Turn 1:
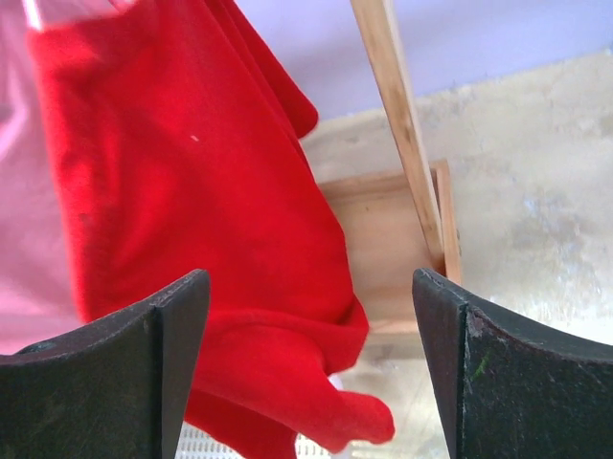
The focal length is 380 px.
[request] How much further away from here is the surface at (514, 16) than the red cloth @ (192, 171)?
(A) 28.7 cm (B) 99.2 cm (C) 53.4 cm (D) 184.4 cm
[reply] (A)
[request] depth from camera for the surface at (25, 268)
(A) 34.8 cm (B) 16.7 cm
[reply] (A)
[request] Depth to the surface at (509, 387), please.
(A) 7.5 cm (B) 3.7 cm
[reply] (A)
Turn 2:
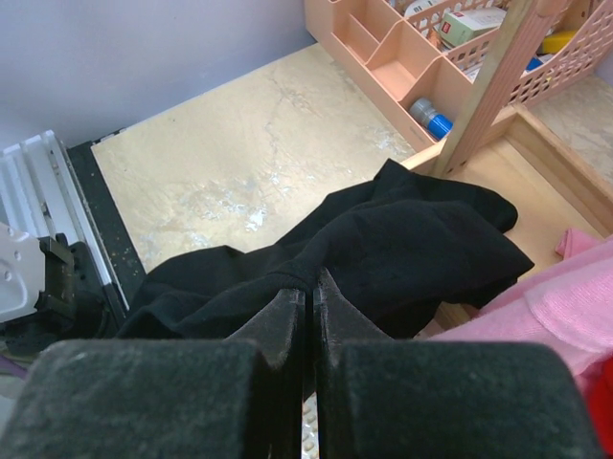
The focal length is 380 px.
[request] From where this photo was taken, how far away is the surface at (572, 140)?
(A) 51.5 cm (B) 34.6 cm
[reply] (A)
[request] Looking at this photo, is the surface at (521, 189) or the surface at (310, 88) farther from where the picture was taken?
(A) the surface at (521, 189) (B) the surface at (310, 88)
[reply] (B)
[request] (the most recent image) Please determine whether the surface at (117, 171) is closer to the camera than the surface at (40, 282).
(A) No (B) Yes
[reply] (A)
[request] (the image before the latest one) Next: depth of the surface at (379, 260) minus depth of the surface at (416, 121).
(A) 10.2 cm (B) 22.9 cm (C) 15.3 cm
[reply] (B)
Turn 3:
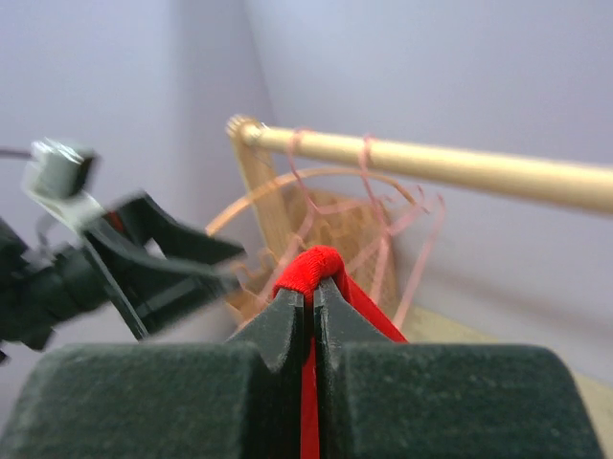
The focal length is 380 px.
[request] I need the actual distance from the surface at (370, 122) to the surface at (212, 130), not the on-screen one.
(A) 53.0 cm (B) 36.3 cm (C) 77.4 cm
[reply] (B)
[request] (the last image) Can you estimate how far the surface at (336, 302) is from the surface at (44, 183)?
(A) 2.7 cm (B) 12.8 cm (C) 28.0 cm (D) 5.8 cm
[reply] (C)
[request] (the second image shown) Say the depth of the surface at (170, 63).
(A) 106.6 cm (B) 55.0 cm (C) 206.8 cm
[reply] (B)
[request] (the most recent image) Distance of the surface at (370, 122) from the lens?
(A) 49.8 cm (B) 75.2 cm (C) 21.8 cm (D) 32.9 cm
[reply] (B)
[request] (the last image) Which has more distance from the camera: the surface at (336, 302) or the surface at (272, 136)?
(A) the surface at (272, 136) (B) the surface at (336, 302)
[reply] (A)
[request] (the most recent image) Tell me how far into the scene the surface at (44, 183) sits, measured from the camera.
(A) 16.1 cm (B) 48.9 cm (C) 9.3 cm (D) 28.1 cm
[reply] (D)
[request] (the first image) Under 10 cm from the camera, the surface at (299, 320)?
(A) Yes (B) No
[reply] (B)
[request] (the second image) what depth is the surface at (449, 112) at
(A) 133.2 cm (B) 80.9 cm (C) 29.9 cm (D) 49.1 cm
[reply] (D)
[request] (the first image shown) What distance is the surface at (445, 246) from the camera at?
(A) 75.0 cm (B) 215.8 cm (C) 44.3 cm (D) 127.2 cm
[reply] (C)
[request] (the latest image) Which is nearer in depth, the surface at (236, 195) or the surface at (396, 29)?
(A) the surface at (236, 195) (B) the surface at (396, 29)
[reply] (B)
